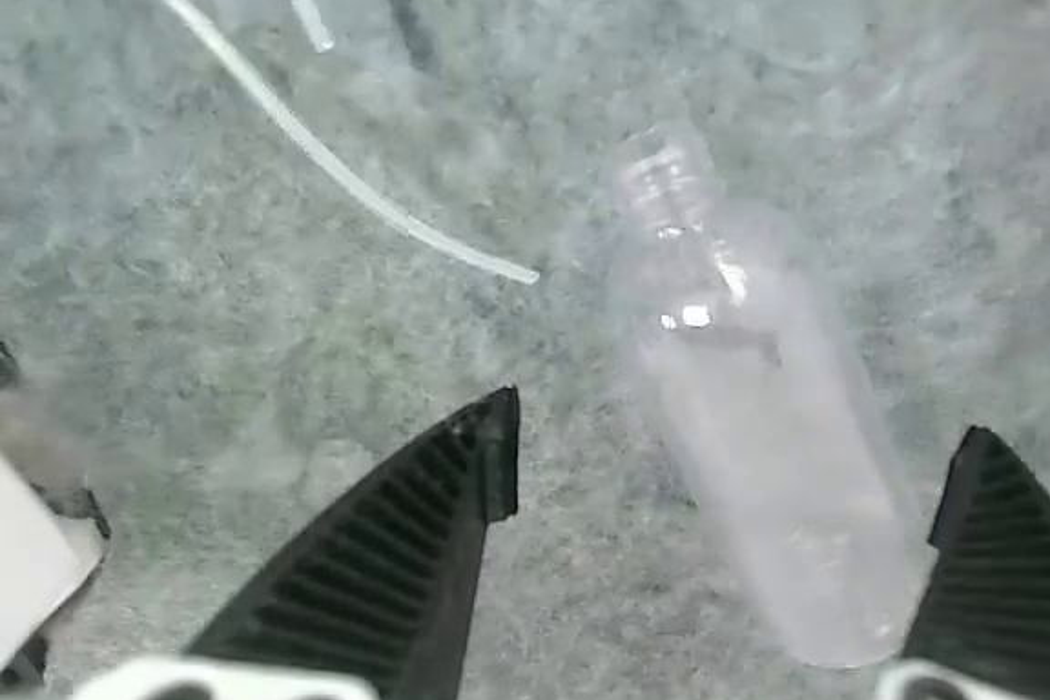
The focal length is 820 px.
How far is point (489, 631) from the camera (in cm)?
21.5
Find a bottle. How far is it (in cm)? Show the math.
Location: (748, 363)
Edges: (665, 439), (858, 352)
Apparent span = sqrt((858 - 665)**2 + (439 - 352)**2) = 212 px
True span ~ 4.8 cm
Distance from the camera = focal length * true span / apparent span = 820 * 4.8 / 212 = 18.6 cm
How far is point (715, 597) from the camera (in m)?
0.209
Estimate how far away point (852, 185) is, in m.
0.168
